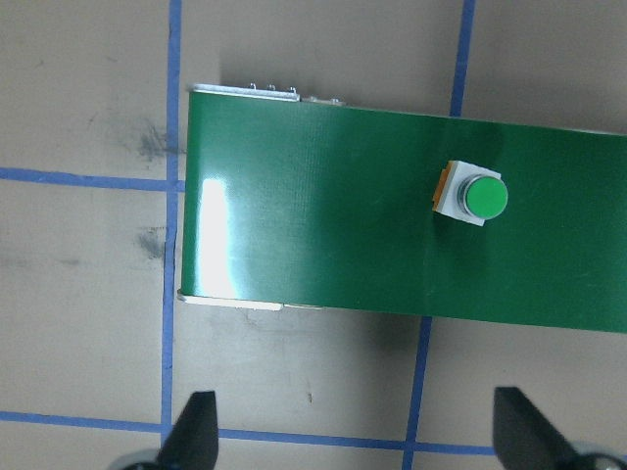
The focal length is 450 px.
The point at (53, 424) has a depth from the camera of 44 centimeters.
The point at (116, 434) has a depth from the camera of 45 centimeters.
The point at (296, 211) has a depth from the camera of 34 centimeters.
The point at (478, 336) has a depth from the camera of 43 centimeters.
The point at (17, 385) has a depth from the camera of 43 centimeters.
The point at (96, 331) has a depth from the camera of 43 centimeters.
